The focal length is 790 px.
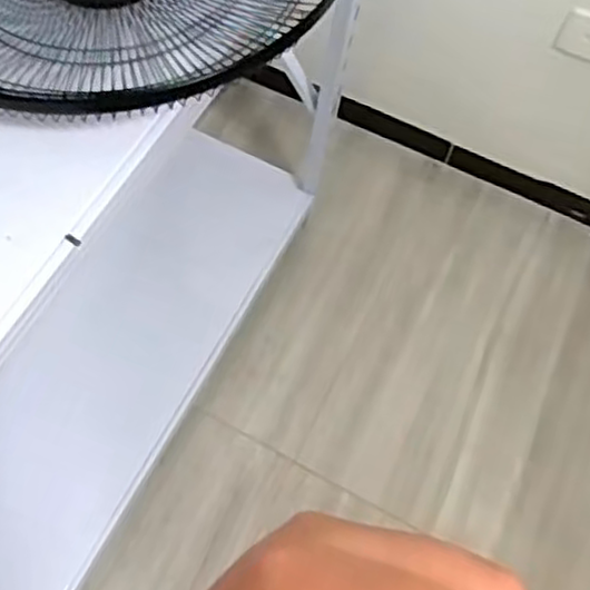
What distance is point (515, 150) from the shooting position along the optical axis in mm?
1817

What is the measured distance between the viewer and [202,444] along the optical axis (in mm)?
1490

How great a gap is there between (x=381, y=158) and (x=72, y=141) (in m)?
1.130

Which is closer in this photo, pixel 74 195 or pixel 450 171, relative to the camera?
pixel 74 195

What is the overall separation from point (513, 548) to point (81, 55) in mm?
1134

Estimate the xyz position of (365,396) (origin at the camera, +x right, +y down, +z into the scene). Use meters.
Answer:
(0.134, 0.193, 1.574)

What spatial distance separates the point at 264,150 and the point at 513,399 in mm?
770

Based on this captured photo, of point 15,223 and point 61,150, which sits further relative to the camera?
point 61,150

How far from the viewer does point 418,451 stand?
5.053 ft

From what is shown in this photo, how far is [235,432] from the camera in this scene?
1505 millimetres

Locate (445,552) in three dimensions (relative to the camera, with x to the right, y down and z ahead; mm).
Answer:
(36, 62, 205)

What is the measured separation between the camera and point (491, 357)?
1650 millimetres

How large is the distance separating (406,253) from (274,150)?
1.304 ft

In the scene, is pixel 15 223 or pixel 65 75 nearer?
pixel 15 223

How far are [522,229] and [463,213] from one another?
0.131 meters

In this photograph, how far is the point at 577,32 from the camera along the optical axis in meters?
1.438

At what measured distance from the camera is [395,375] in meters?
1.607

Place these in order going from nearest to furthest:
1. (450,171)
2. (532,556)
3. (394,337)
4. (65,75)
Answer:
(65,75)
(532,556)
(394,337)
(450,171)

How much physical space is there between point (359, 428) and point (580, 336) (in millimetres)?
504

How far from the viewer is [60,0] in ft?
2.521

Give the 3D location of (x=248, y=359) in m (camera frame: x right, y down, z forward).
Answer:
(-0.092, 0.124, 1.577)

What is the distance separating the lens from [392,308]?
167.0 centimetres

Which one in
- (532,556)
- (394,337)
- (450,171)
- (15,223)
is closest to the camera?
(15,223)
